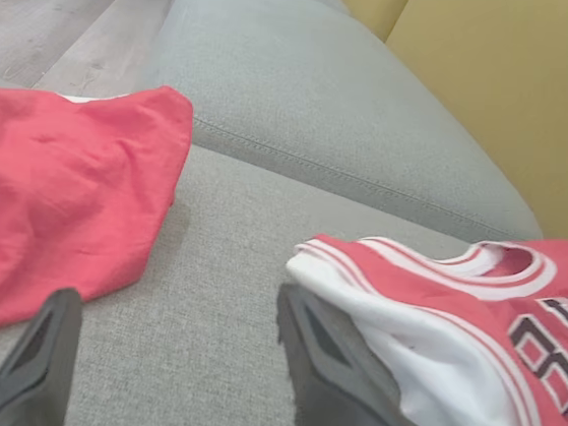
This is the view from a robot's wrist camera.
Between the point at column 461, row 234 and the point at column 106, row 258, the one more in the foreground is the point at column 106, row 258.
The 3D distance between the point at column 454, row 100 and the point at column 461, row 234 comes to 22.1 in.
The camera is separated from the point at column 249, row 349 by 8.8 in.
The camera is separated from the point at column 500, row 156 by 36.3 in.
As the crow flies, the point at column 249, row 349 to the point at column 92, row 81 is 49.8 in.
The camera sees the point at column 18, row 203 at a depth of 7.2 in.
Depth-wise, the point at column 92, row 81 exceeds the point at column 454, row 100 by 7.2 in.
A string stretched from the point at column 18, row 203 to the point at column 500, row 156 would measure 34.3 in.
